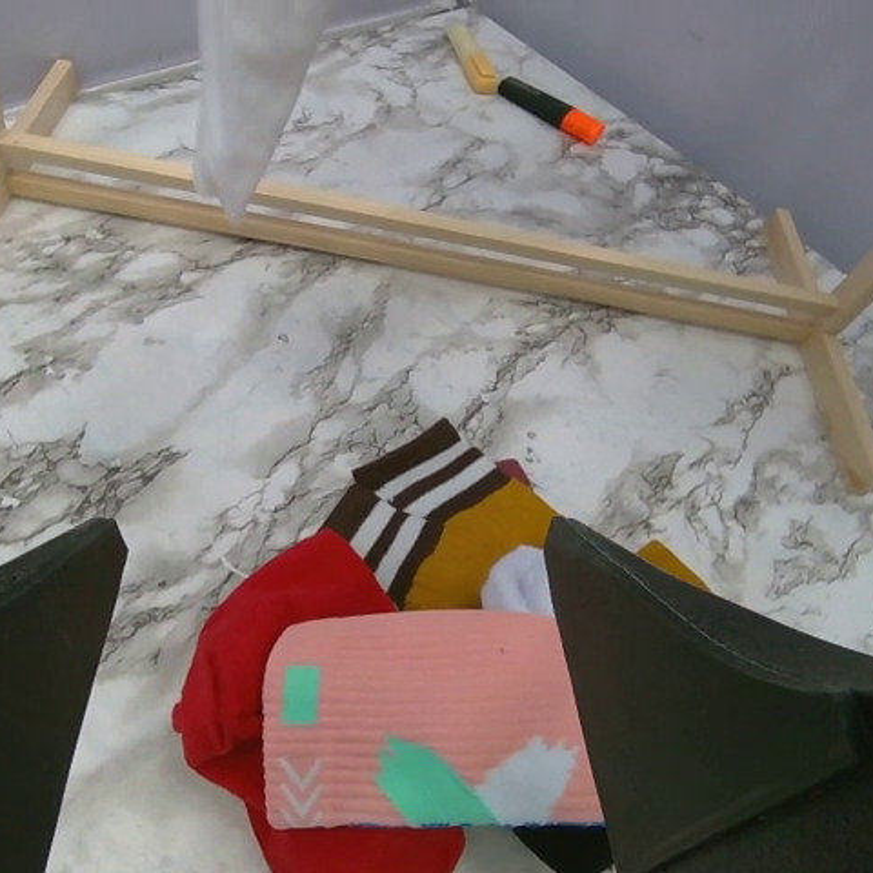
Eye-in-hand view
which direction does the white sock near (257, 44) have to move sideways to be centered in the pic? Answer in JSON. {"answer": "right"}
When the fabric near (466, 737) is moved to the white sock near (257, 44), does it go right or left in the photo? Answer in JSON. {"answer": "left"}
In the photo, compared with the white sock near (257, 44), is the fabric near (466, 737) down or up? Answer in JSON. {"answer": "down"}
